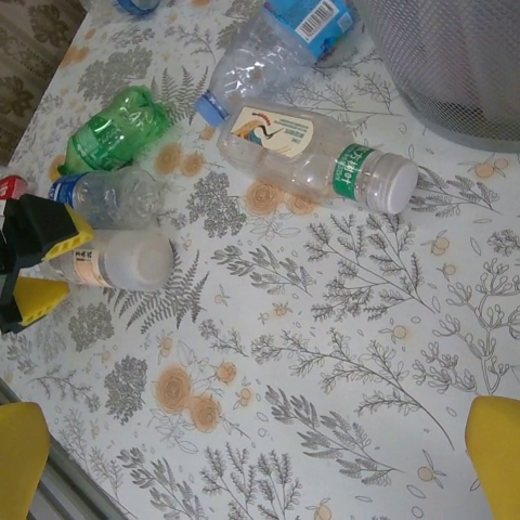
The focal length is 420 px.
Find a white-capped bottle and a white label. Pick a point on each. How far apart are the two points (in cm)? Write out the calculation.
White-capped bottle: at (298, 151), depth ~ 31.4 cm
White label: at (284, 134), depth ~ 32.4 cm
Gap in the image plane ~ 1.8 cm
Depth gap = 32.4 - 31.4 = 1.0 cm
Distance = sqrt(gap in the image plane**2 + depth gap**2) = sqrt(1.8**2 + 1.0**2) = 2.1 cm
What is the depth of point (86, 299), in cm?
47.6
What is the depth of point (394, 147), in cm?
33.9
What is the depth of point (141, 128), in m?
0.465
